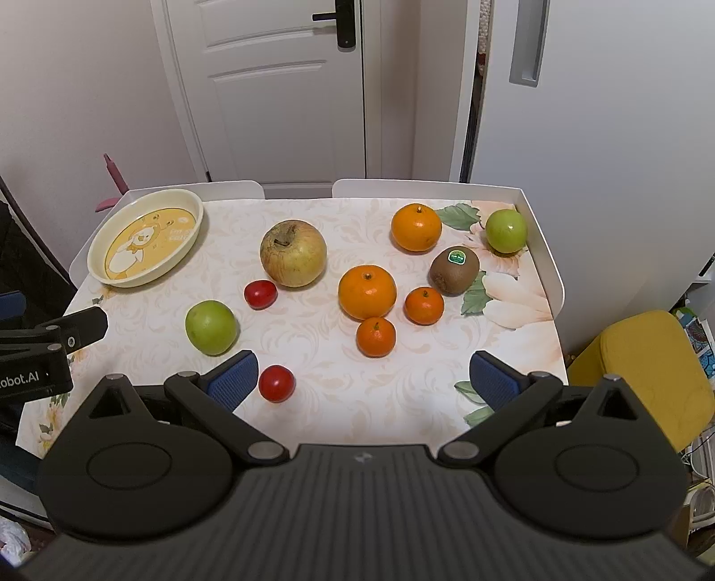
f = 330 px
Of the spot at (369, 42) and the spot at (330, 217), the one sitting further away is the spot at (369, 42).
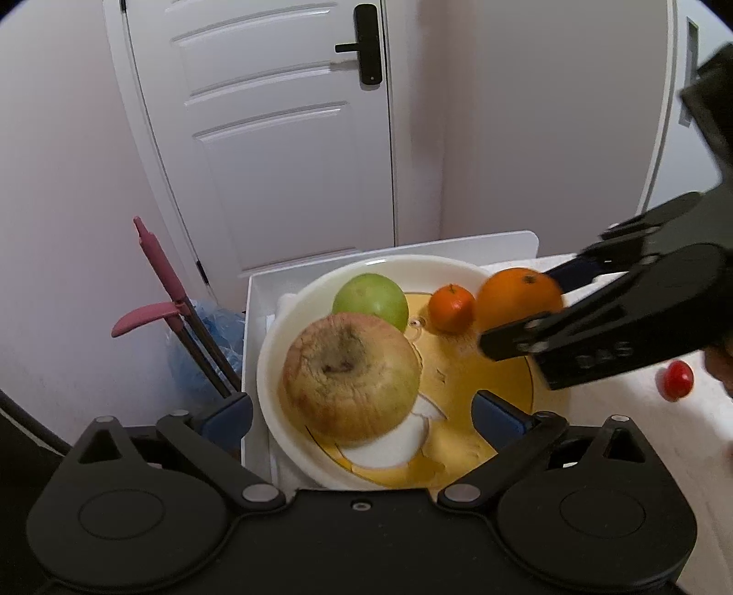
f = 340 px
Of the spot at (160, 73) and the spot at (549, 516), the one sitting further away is the spot at (160, 73).
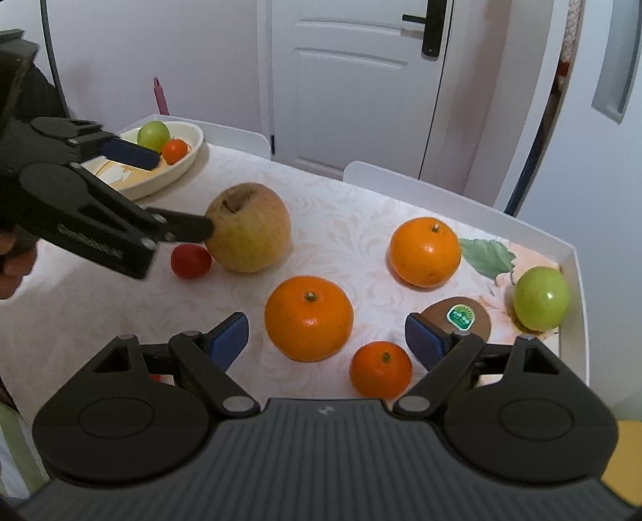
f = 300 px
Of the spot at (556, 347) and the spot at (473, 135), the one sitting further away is the spot at (473, 135).
